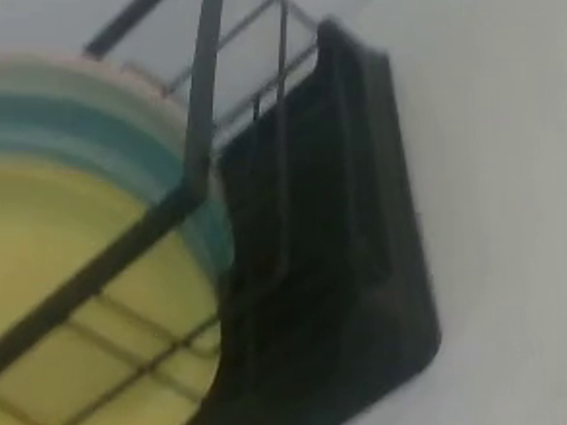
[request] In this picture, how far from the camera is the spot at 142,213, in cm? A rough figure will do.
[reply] Roughly 50 cm.
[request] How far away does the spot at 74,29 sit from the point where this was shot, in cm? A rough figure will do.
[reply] Roughly 75 cm.
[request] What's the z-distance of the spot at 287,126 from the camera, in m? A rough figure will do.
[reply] Roughly 0.63 m.
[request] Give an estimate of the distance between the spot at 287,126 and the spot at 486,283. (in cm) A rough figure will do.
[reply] Roughly 19 cm.
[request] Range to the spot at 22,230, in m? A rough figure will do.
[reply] Roughly 0.51 m.
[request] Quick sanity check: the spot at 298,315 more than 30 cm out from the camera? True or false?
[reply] True.
